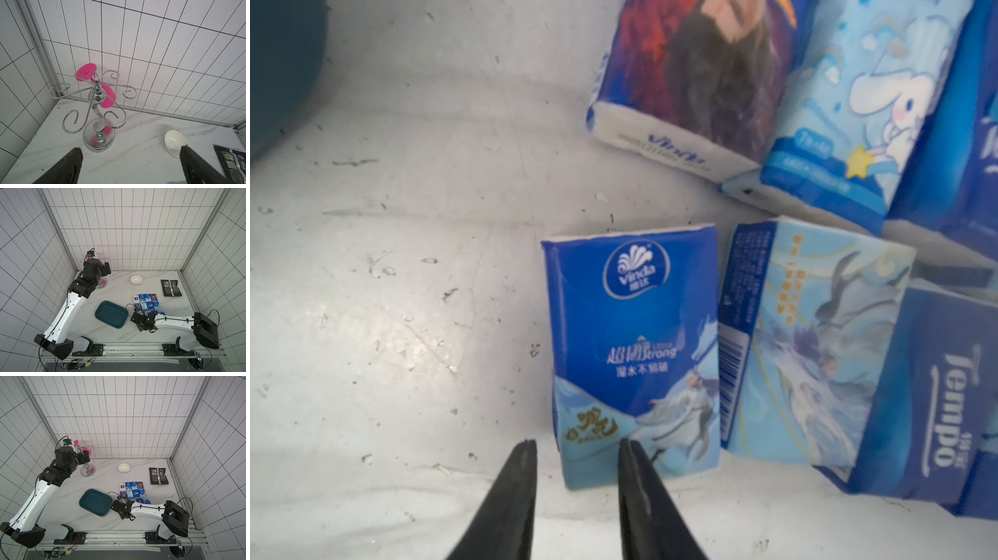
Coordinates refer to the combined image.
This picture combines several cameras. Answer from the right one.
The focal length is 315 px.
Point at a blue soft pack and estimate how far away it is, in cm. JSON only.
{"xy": [632, 338], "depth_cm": 8.8}
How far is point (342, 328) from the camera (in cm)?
10.6
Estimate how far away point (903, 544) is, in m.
0.16
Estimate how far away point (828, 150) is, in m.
0.09
